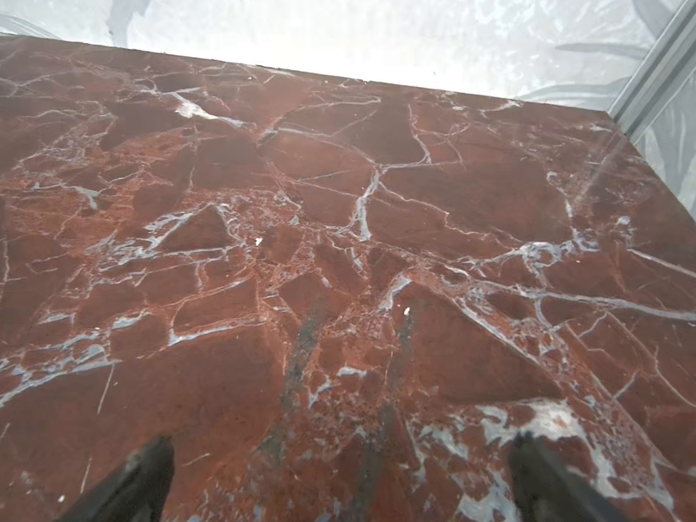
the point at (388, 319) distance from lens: 20 centimeters
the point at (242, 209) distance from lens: 24 centimeters
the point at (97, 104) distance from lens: 29 centimeters
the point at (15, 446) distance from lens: 14 centimeters
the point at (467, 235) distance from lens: 25 centimeters
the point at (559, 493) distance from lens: 8 centimeters
